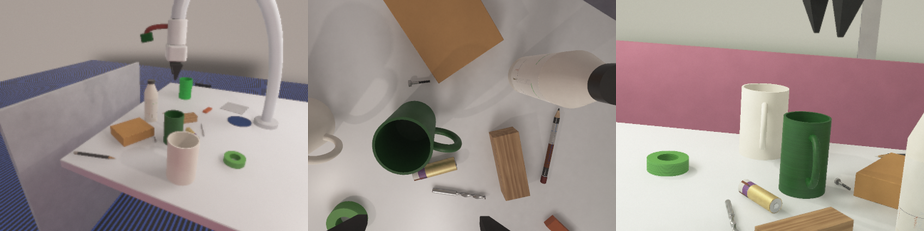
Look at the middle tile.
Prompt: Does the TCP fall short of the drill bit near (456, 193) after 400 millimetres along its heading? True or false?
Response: False.

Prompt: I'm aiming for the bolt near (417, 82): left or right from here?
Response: Left.

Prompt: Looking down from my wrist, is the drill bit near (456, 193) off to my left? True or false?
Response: False.

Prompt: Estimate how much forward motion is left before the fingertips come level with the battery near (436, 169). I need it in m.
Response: 0.198 metres.

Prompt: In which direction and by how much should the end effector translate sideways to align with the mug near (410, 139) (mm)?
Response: Left by 41 millimetres.

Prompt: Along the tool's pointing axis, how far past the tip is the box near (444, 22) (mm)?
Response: 187 millimetres.

